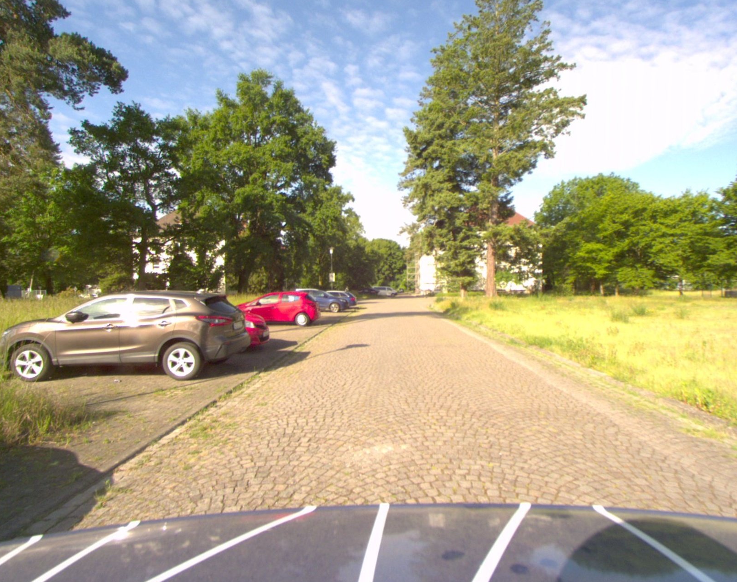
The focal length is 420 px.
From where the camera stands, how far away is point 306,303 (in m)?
17.9

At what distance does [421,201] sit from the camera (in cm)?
4617

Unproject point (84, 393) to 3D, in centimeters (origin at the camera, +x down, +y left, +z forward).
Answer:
(174, 476, 723)

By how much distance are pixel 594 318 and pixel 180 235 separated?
110 feet

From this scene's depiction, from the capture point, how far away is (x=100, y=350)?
740 cm

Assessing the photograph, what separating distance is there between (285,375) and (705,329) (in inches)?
555

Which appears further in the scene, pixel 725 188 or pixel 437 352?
pixel 725 188

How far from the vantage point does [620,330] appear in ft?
44.2

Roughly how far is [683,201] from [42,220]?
2546 inches

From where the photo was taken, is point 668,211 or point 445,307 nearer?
point 445,307

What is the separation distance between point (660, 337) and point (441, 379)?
26.1ft

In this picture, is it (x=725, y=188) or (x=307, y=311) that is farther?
(x=725, y=188)

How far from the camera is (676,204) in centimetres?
3660

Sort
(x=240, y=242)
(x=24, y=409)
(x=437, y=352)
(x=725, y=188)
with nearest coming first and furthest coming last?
1. (x=24, y=409)
2. (x=437, y=352)
3. (x=725, y=188)
4. (x=240, y=242)

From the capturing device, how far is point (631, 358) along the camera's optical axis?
8.47 meters

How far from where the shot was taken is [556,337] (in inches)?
471

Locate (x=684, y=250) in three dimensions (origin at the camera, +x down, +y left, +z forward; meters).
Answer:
(-3.63, -29.00, 36.97)

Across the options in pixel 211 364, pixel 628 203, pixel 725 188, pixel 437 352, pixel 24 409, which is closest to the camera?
pixel 24 409

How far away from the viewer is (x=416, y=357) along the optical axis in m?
9.57

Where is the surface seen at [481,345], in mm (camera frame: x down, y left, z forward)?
(1540, -3253, 11665)

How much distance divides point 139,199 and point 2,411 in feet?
105

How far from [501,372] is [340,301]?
67.3ft

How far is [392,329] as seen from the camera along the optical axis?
16104 millimetres
